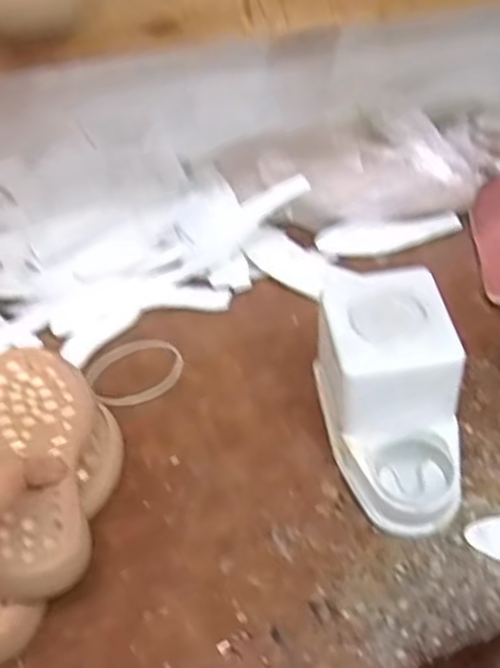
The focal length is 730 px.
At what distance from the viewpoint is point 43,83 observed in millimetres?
810

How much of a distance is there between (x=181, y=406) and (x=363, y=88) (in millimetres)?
449

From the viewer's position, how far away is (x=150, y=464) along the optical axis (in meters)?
0.648

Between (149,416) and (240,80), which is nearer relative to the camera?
(149,416)

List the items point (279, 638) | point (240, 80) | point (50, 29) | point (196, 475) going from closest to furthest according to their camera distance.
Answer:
point (50, 29)
point (279, 638)
point (196, 475)
point (240, 80)

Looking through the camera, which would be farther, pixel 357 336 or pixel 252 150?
pixel 252 150

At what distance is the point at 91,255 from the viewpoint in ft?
2.699

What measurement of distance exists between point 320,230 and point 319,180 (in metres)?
0.055

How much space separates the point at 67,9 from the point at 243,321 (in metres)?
0.356

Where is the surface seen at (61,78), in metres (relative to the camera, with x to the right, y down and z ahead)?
(-0.186, -0.252, 0.812)

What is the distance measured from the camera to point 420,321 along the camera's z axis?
0.583m

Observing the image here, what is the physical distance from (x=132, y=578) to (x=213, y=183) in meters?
0.475

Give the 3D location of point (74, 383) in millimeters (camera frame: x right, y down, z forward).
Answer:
(-155, 47, 678)

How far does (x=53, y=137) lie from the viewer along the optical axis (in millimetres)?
831

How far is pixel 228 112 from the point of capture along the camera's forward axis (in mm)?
876

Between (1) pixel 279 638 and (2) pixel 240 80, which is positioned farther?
(2) pixel 240 80

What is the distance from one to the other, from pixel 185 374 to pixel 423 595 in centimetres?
30.5

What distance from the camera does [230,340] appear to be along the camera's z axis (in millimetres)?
744

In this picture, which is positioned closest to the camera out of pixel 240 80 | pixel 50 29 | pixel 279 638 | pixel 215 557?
pixel 50 29

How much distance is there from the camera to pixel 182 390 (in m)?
0.699

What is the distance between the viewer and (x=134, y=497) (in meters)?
0.626

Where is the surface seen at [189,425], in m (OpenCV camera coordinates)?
(-0.054, 0.085, 0.673)

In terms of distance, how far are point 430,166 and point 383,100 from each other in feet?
0.329
